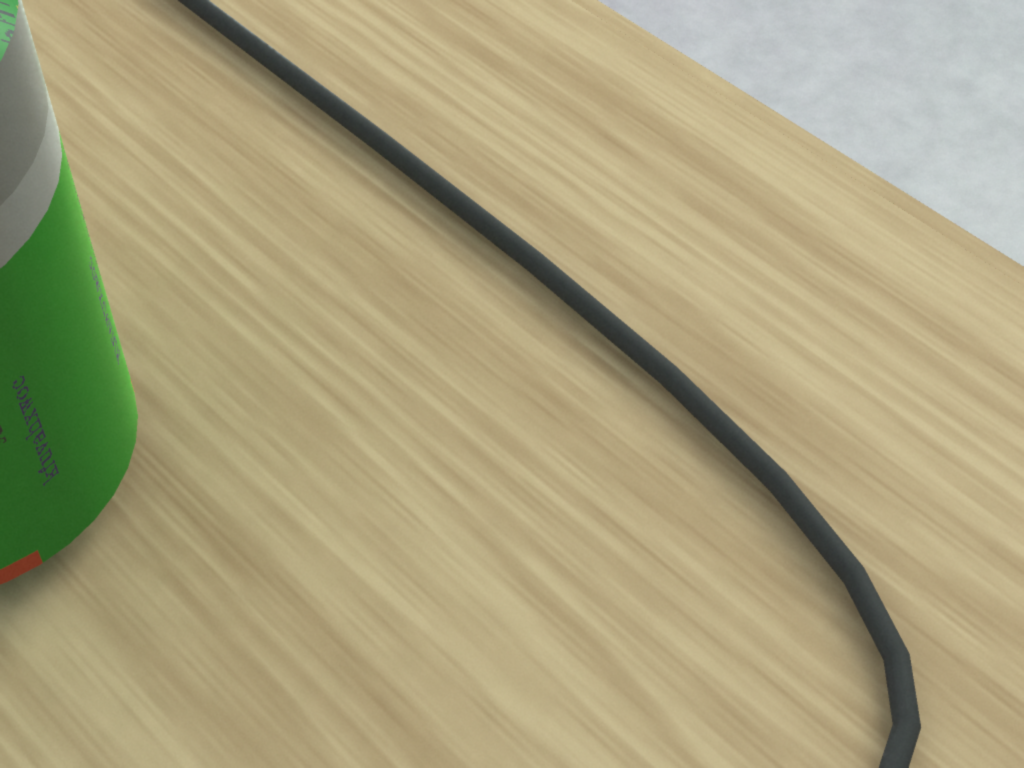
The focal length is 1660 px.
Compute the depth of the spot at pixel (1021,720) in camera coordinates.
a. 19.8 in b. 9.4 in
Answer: b.
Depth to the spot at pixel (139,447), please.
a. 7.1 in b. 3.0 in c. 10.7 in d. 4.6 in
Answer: c.
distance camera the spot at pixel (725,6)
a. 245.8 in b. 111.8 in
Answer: b.
